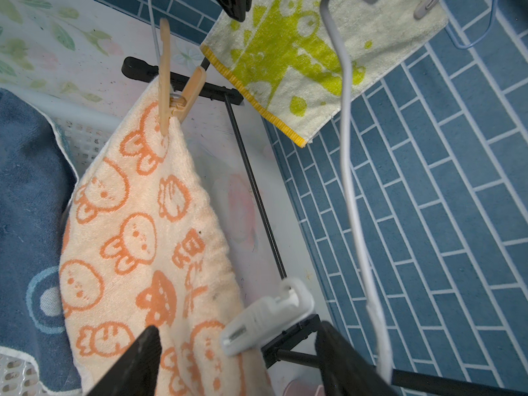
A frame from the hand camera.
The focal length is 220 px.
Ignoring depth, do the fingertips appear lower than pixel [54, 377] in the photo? no
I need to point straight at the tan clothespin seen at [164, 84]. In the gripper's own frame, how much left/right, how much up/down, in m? 0.066 left, 0.089 up
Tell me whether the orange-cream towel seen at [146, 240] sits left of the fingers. yes
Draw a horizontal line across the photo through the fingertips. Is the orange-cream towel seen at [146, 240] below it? no
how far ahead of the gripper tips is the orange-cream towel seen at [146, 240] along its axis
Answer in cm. 12.1
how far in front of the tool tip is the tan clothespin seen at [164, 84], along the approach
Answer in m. 0.169
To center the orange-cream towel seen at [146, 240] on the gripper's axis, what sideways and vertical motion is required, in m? 0.088 left, 0.041 down
